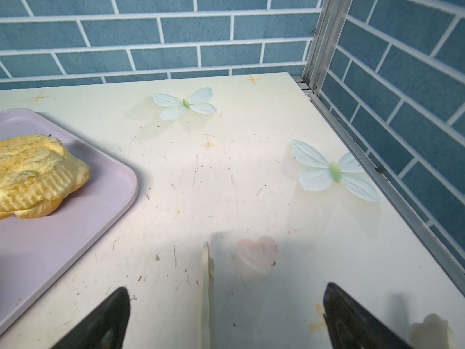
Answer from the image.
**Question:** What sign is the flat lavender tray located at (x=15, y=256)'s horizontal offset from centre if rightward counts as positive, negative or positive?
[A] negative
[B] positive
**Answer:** A

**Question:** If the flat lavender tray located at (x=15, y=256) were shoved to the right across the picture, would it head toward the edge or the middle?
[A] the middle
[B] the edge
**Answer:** A

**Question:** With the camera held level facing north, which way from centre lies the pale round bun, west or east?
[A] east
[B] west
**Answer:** B

